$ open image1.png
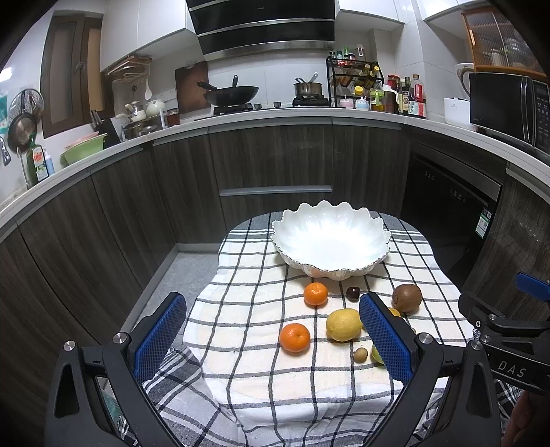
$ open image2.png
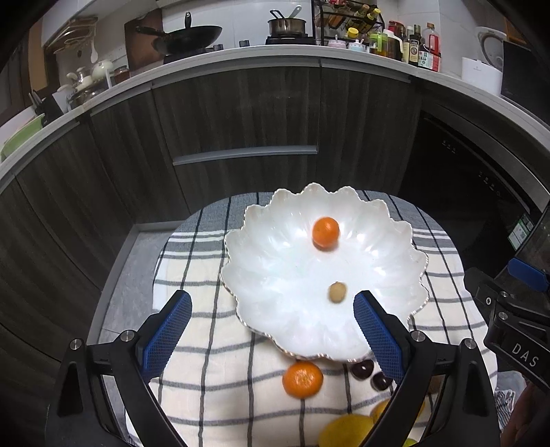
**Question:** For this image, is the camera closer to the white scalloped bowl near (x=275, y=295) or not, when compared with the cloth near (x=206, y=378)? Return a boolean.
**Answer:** False

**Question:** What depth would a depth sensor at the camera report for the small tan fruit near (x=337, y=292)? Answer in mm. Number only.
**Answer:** 278

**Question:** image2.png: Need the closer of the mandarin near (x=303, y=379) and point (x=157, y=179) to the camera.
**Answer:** mandarin near (x=303, y=379)

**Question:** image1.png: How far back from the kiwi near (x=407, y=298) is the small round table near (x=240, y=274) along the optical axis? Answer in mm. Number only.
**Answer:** 159

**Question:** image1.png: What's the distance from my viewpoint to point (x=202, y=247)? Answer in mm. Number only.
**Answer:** 1324

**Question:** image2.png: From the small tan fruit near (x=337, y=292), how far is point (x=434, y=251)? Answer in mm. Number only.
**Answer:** 240

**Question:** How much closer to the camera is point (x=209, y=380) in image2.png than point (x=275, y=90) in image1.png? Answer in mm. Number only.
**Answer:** 1034

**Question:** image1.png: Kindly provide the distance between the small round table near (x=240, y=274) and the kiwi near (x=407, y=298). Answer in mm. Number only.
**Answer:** 357

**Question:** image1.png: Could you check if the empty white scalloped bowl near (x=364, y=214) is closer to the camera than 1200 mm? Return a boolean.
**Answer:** True

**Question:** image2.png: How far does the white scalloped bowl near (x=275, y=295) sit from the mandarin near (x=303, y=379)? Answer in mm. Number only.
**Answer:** 129

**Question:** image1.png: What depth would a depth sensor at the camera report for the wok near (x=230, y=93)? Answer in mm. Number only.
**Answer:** 948

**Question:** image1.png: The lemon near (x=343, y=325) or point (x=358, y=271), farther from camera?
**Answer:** point (x=358, y=271)

